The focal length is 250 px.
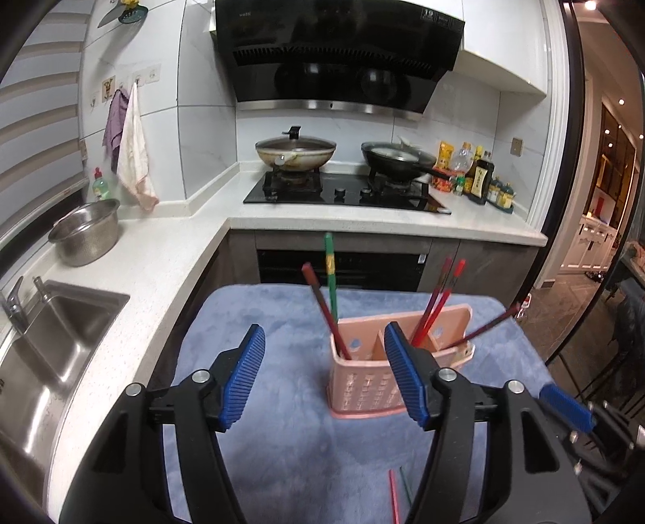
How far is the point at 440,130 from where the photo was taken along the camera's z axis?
1095 mm

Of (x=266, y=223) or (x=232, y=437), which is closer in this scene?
(x=232, y=437)

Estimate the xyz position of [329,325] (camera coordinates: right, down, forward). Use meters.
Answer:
(0.007, 0.067, 0.254)

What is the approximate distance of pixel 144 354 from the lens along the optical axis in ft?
0.977

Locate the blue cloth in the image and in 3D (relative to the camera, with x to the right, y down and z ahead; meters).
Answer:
(281,334), at (-0.074, 0.132, 0.432)

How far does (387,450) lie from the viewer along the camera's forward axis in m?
0.252

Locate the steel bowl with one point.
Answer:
(84, 233)

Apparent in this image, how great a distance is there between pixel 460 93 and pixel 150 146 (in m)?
1.456

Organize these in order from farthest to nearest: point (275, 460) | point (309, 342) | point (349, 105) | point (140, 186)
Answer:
point (349, 105) > point (140, 186) > point (309, 342) > point (275, 460)

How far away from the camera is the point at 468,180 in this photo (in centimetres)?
105.7

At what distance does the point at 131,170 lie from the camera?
0.554 metres

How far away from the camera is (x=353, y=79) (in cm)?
85.6

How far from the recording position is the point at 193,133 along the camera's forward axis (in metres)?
0.659

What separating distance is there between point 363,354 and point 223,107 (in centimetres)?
108.3

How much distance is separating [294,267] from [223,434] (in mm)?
632

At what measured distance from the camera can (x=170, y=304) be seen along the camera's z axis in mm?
397

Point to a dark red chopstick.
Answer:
(322, 308)

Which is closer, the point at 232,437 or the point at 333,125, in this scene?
the point at 232,437

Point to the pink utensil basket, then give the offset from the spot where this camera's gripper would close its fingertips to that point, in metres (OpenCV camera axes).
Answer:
(365,389), offset (0.049, 0.112, 0.126)

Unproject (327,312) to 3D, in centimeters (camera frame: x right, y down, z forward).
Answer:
(0.5, 5.2, 25.0)

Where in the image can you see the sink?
(53, 343)

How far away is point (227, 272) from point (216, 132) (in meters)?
0.582

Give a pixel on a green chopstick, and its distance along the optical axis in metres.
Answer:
(331, 274), 0.253 metres
